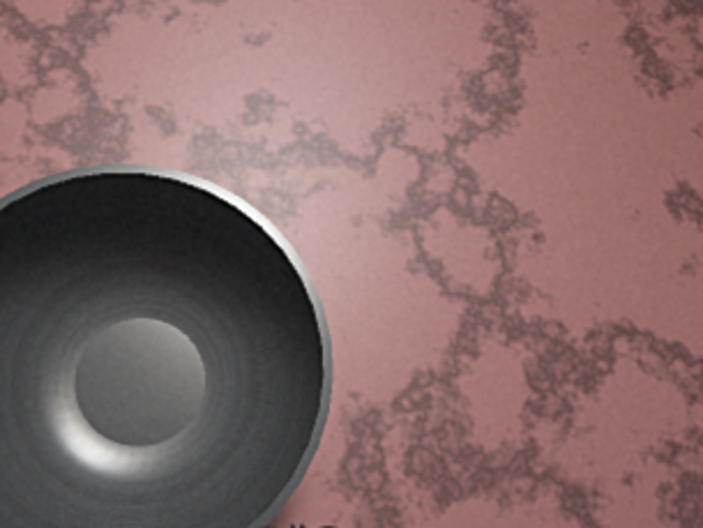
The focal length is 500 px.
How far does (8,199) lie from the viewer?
0.142 metres

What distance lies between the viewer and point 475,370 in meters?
0.218

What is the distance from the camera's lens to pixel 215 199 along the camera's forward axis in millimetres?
164

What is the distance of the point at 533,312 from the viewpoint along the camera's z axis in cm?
23.5

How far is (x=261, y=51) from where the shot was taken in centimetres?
24.7

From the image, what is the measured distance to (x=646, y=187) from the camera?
275 mm

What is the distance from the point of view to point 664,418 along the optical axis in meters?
0.234

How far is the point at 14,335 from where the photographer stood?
15.7 centimetres
